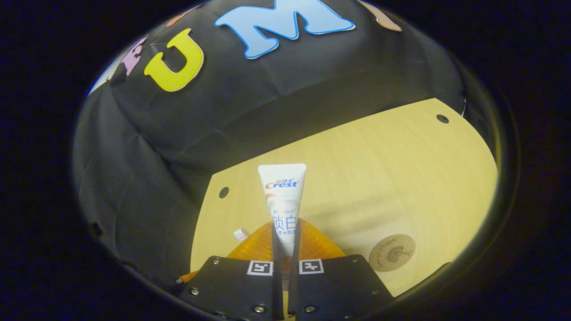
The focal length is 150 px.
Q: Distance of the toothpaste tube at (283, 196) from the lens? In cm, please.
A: 12.7 cm
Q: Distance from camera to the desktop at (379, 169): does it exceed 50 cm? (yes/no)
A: No
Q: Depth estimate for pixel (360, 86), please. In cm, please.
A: 34.0 cm
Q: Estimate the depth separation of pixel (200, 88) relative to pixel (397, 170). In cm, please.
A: 12.2 cm
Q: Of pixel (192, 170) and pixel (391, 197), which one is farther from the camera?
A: Pixel (192, 170)
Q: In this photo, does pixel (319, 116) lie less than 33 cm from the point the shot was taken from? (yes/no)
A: No
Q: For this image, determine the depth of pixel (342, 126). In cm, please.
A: 46.9 cm
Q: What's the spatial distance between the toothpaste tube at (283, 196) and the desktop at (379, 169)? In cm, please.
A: 28.9 cm
